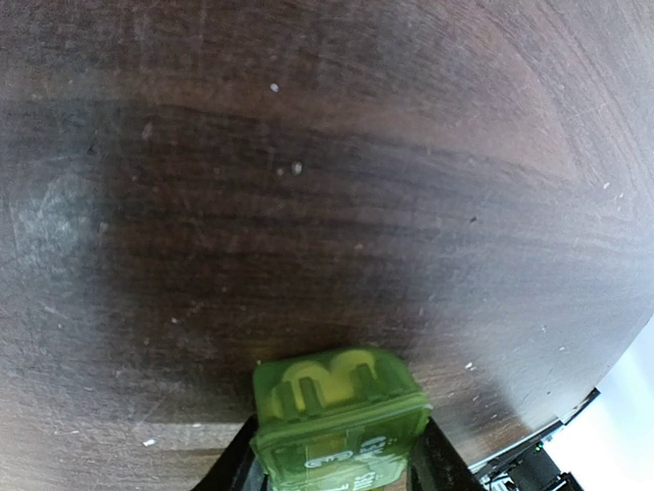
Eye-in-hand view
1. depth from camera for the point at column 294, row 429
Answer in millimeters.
approximately 67 mm
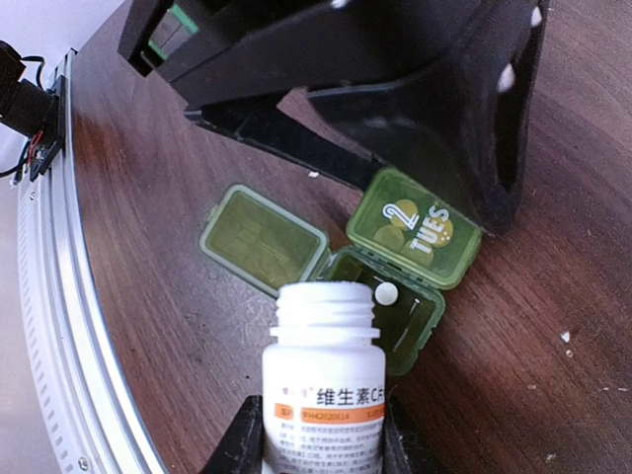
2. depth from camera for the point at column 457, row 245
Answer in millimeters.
approximately 90 mm
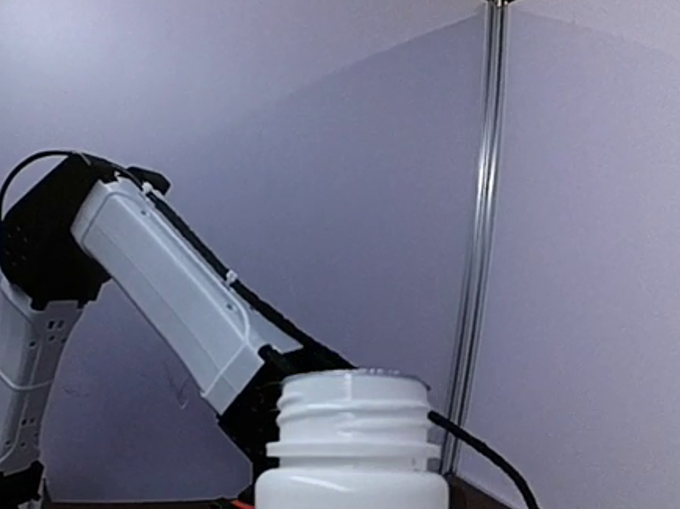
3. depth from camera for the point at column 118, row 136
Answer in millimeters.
approximately 688 mm
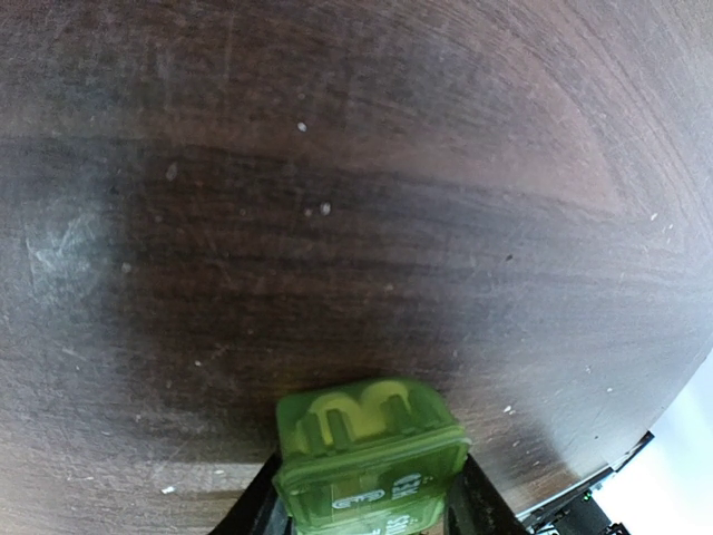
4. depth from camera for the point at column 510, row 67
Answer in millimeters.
approximately 59 mm
